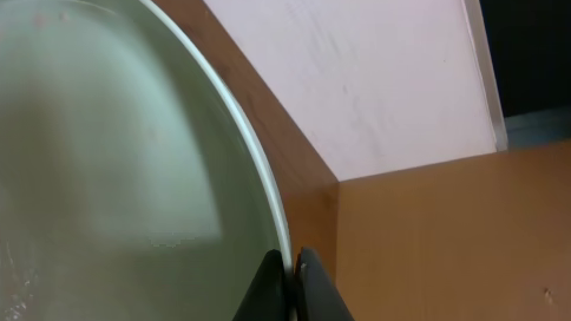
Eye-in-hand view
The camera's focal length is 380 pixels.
Tell me which of point 11,266 and point 387,44 is more distant from the lens. Use a full sentence.
=> Of the pair point 11,266 and point 387,44, the one farther out is point 387,44.
From this vantage point, how far off is point 512,183? Tell me briefly.
=> The image puts point 512,183 at a depth of 82.4 centimeters.
What depth does the camera see point 238,211 at? Tell me briefly.
=> Point 238,211 appears at a camera distance of 10.4 centimeters.
If you measured from the camera, would point 155,158 or point 327,54 be closer? Use a full sentence.
=> In this photo, of point 155,158 and point 327,54, the one closer to the camera is point 155,158.
How far away does point 297,164 sit from the point where this was shot? Use a full sentence.
=> From the viewpoint of this photo, point 297,164 is 81.6 centimeters away.
